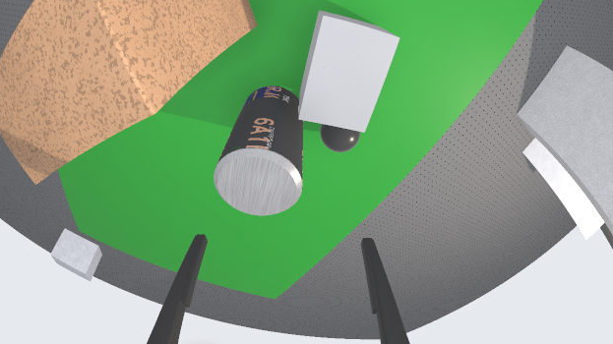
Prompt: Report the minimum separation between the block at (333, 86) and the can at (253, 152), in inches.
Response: 0.2 inches

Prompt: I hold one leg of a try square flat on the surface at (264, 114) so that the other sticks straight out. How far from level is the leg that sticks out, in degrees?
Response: 0 degrees

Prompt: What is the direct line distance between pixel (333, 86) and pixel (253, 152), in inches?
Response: 3.2 inches

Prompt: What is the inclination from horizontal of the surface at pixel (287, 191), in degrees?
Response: 0 degrees

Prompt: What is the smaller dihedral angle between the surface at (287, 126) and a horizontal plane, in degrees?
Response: 90 degrees

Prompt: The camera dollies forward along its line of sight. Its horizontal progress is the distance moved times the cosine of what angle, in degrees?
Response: 50 degrees

